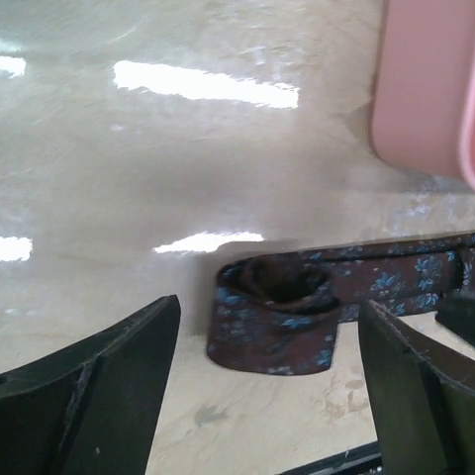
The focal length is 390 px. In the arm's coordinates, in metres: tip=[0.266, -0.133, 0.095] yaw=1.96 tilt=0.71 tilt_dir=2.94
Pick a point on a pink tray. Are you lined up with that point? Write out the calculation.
Pink tray: at (447, 116)
Where the gripper would land if it went straight down: (208, 246)
Gap right in the picture ≈ 0.098 m
Gap up in the picture ≈ 0.072 m
Picture right, in the arm's axes = (cos(yaw), sin(yaw)) = (cos(1.96), sin(1.96)) = (-0.379, 0.925)
Picture up, in the arm's axes = (-sin(yaw), cos(yaw)) = (-0.925, -0.379)
Move = gap right * picture right + gap up * picture up = 0.098 * (-0.379, 0.925) + 0.072 * (-0.925, -0.379) = (-0.104, 0.063) m
Goal = tip + move = (0.266, -0.133) + (-0.104, 0.063) = (0.162, -0.070) m
Distance to move = sqrt((-0.104)^2 + 0.063^2) = 0.122 m
Lined up (within 0.02 m)? 0.122 >= 0.02, so no
